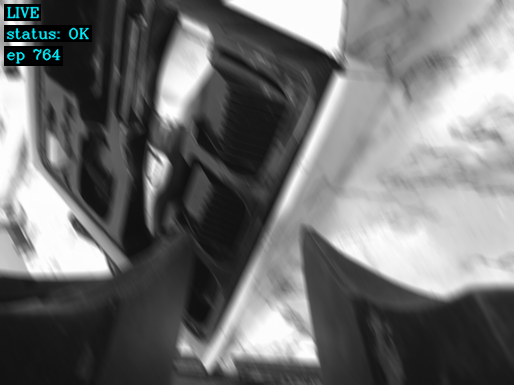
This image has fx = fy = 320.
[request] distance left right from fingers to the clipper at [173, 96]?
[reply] 4.4 centimetres left
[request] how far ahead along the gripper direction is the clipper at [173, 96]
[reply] 8.3 centimetres
